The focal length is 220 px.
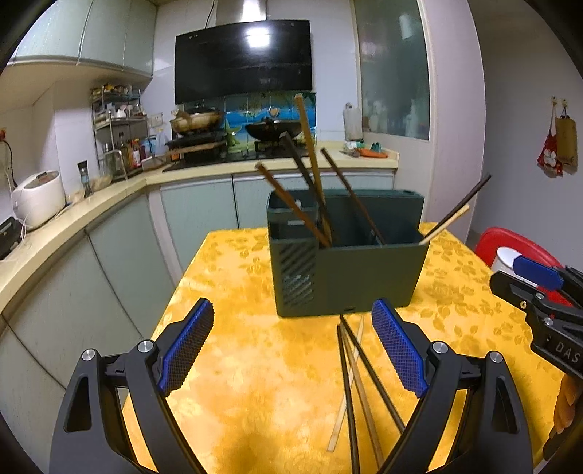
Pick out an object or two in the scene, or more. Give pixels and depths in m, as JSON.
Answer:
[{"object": "table", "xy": [234, 368], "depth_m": 0.237}, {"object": "dark green utensil holder", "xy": [345, 276], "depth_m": 0.275}]

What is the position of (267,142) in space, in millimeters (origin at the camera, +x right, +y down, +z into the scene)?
(-129, -538, 1131)

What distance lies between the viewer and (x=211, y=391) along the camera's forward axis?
8.09 inches

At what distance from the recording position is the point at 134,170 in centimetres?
102.3

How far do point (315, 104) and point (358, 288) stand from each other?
1.372 metres

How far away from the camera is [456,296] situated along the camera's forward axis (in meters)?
0.312

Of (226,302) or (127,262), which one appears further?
(127,262)

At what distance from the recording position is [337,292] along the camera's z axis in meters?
0.289

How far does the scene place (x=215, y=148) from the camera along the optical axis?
3.283 feet

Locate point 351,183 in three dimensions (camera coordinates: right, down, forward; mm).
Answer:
(273, -268, 973)

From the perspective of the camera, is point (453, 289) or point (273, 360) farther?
point (453, 289)

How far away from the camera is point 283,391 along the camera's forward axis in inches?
8.31

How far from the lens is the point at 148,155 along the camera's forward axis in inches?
44.57

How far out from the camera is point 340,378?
0.221 meters

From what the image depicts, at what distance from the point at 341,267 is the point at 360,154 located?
92.3cm

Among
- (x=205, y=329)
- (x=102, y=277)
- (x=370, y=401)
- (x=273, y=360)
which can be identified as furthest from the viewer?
(x=102, y=277)

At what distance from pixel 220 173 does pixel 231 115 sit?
63.5cm

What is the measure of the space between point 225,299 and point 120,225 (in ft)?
2.288
